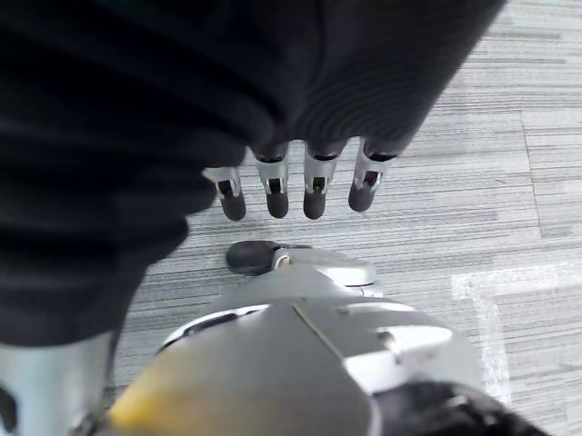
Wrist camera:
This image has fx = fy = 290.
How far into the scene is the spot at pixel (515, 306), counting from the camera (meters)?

0.626 m.

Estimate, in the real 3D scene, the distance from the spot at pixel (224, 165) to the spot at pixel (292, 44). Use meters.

0.034 m.

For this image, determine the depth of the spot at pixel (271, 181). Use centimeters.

14.5 cm.

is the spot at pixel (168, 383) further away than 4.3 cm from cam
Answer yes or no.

Yes.

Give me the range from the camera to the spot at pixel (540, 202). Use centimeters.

65.9 cm.

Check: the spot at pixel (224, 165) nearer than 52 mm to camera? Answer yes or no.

No.

